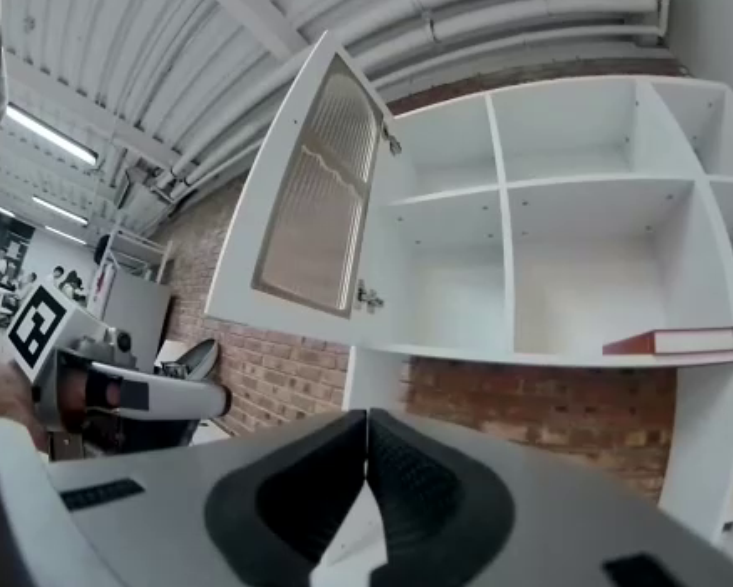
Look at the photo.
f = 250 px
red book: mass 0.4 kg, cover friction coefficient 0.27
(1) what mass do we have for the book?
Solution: The book's mass is given as 0.4 kg.
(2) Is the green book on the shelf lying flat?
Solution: It's lying flat, but the book is red, not green.
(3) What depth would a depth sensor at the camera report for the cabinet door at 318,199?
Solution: Around 40.8cm
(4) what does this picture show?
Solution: A wrist-camera view of a white cabinet with its glass door open, against a brick wall in a workshop-like room.
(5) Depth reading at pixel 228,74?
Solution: Around 131.0cm
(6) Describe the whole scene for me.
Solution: A white shelving unit with an open glass-paneled door is mounted in front of a brick wall, with a red book lying on one of its shelves. Dark gripper fingers are in the foreground, and at left there's a robot arm with a black-and-white square marker near it. The ceiling is white with exposed pipes and strip lights.
